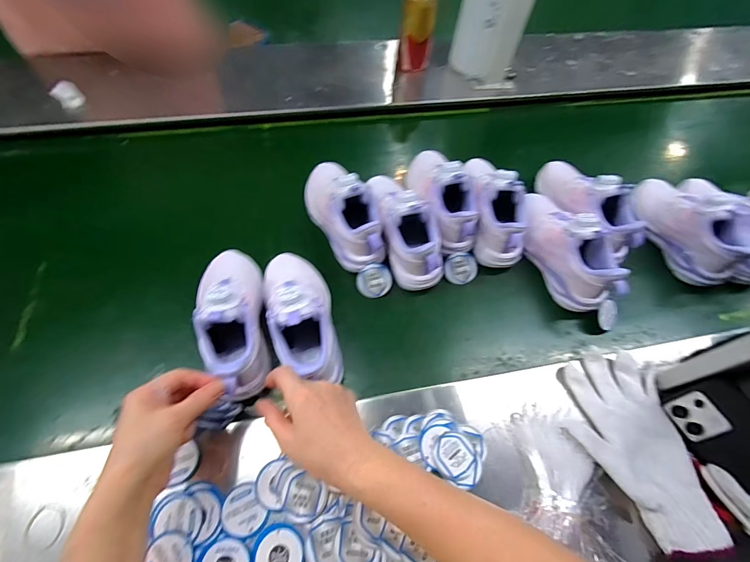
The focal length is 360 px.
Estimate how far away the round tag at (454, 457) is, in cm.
40.4
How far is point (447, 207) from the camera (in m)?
0.544
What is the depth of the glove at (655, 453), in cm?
42.4
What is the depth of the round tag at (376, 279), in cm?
54.2
